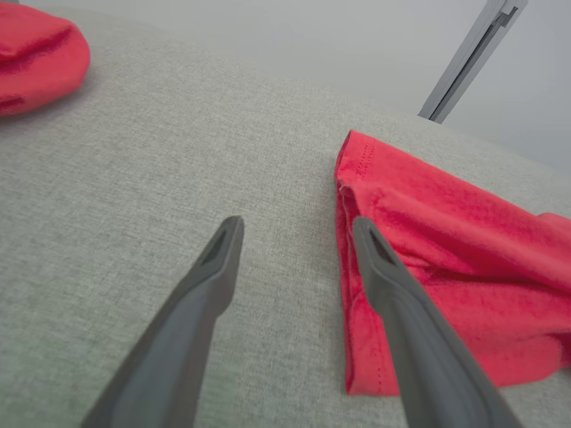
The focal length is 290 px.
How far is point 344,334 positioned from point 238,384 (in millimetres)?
50

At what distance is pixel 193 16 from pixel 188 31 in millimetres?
32

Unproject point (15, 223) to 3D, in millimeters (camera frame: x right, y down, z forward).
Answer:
(-123, 4, 137)

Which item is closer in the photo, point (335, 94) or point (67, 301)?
point (67, 301)

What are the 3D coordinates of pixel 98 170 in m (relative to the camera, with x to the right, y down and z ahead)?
(-0.103, -0.024, 0.165)

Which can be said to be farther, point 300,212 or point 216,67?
point 216,67

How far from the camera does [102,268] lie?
0.13 m

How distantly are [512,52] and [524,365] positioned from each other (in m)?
0.63

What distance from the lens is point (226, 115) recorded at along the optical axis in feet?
0.75

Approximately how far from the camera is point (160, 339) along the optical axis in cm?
6.5

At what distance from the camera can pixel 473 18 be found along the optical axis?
48.8 centimetres

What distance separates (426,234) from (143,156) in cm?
17.4

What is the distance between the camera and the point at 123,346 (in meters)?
0.12

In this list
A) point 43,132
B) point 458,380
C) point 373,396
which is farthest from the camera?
point 43,132

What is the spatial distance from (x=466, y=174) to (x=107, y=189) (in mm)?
282

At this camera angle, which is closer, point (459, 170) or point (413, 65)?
point (459, 170)

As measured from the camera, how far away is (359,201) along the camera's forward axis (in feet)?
0.53

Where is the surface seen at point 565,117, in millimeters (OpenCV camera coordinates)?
(611, -210, 562)

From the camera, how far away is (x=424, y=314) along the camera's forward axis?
66mm

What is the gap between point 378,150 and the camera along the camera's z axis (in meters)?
0.19

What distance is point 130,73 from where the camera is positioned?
24.3cm

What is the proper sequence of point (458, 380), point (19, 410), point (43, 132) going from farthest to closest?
point (43, 132)
point (19, 410)
point (458, 380)

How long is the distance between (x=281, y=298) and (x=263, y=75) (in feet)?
0.83
